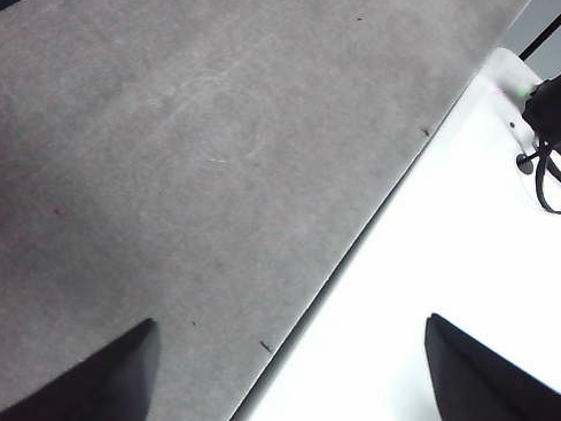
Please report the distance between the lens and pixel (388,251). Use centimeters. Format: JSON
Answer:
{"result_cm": 36.6}
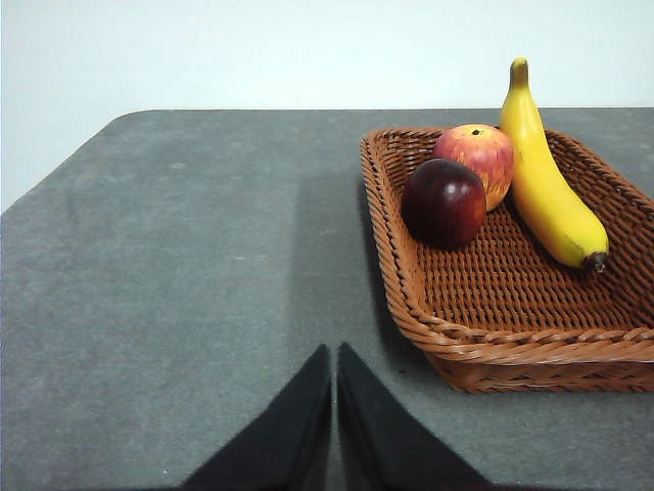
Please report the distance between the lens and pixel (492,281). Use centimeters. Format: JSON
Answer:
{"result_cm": 32.7}
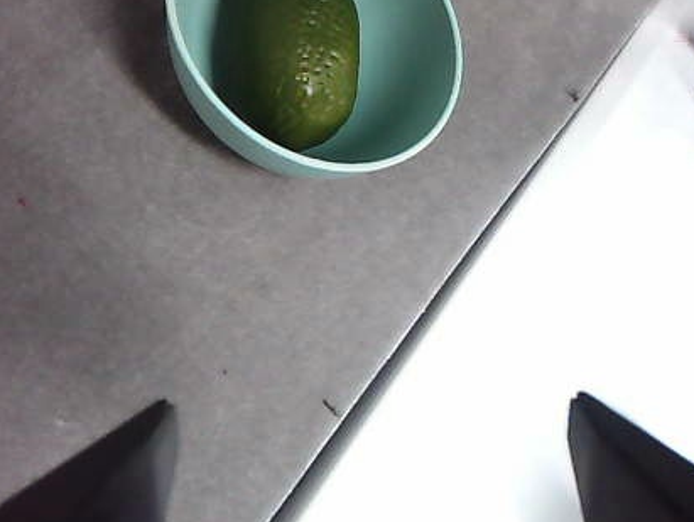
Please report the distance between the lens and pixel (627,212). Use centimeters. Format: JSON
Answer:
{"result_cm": 40.3}
